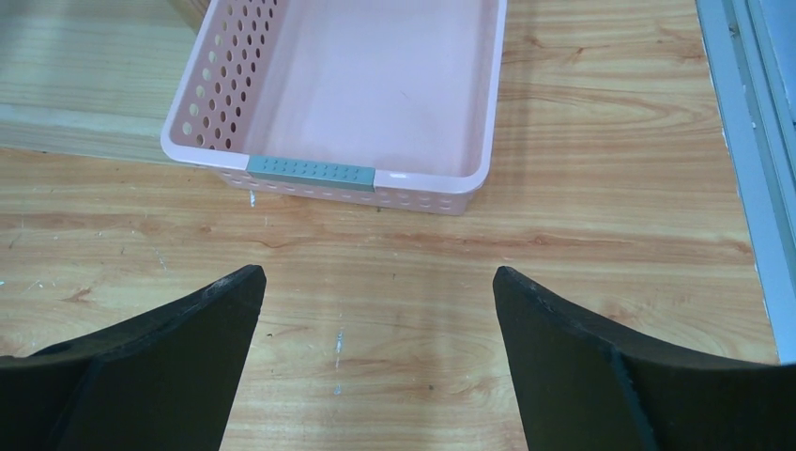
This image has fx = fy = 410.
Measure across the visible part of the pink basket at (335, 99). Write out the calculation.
Physical size ≈ 20.6 cm
Edges: (183, 76), (494, 109)
Size in the image = sqrt((494 - 183)^2 + (109 - 76)^2) = 313 px
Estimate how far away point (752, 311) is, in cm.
27.0
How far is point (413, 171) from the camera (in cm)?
32.2
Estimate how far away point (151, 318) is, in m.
0.094
